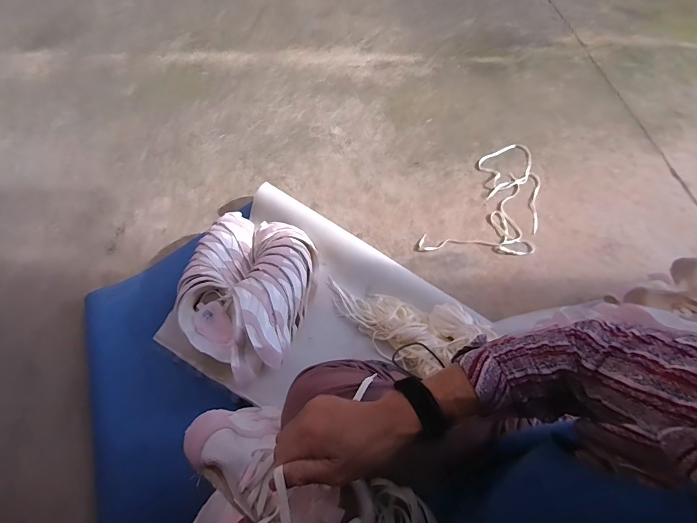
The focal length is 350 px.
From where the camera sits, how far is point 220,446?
39.6cm

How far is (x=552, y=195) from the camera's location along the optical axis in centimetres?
118.0

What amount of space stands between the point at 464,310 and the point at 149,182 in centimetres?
113.1

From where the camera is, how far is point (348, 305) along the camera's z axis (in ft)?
3.103

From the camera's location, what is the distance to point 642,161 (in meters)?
1.260

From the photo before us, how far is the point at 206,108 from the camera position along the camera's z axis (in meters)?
1.469

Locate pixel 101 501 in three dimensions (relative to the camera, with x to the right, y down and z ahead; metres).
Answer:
(-0.499, 0.486, 0.716)

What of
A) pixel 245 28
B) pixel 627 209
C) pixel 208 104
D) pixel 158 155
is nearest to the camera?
pixel 627 209

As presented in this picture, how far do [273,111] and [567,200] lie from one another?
1.124 metres

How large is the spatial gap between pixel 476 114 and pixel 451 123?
4.54 inches

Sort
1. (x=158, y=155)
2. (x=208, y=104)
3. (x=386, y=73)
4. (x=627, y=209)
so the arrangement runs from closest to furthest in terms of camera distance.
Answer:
(x=627, y=209)
(x=158, y=155)
(x=208, y=104)
(x=386, y=73)

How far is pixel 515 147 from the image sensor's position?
4.346 ft

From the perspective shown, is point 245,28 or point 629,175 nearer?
point 629,175

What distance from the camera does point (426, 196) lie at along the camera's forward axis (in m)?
1.182

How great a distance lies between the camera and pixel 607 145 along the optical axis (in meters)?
1.399

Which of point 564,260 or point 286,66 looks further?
point 286,66

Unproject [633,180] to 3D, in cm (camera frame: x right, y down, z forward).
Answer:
(102.7, -29.1, 127.6)

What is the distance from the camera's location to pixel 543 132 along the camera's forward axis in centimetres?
135.3

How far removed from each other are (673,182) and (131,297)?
1.802 metres

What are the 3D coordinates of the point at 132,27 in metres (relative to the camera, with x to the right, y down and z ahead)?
(-1.119, -1.214, 1.831)

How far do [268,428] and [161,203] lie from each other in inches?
39.57

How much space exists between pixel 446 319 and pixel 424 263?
0.239 m

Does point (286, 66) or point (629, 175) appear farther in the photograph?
point (286, 66)
